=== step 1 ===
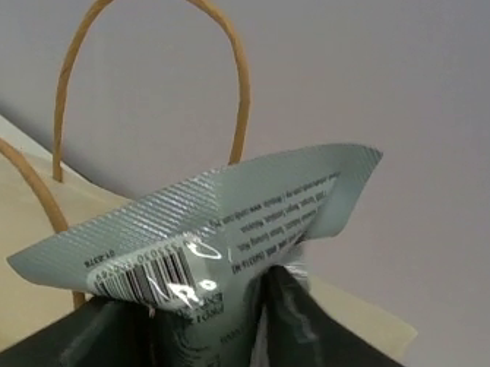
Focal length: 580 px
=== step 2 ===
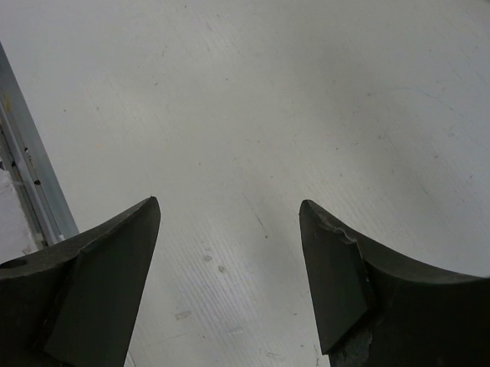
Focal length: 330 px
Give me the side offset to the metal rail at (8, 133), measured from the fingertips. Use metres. Left: 0.25 m
